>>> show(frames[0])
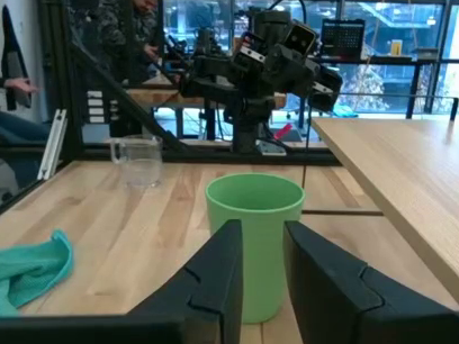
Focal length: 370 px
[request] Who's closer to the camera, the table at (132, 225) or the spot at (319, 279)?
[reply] The spot at (319, 279)
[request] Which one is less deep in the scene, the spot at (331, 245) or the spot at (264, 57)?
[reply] The spot at (331, 245)
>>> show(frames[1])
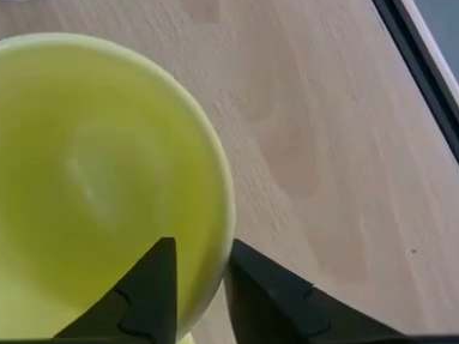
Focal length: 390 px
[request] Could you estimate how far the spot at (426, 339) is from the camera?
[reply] Approx. 44mm
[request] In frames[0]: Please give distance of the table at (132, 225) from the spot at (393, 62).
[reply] Approx. 4558mm
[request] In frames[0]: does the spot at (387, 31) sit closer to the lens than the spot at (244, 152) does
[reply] No
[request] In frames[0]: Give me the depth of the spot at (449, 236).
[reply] Approx. 196mm
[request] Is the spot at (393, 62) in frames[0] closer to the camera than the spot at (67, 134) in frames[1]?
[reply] No
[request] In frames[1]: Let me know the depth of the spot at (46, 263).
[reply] Approx. 124mm
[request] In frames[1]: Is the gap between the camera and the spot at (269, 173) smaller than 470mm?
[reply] Yes
